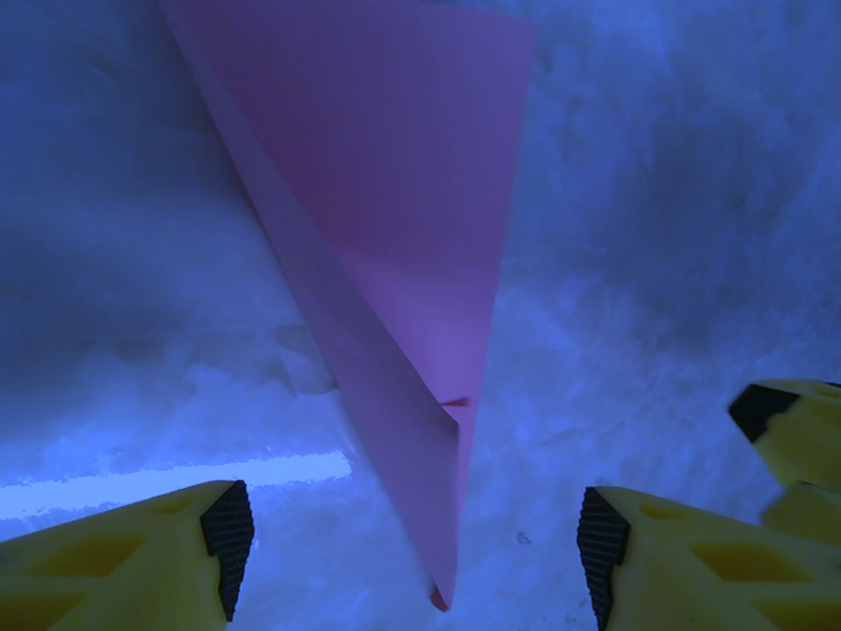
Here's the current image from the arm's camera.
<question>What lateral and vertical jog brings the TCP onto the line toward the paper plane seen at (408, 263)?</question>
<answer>0.1 inches to the left; 0.8 inches up</answer>
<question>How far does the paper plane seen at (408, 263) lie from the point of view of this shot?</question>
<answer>Approx. 6.0 inches</answer>
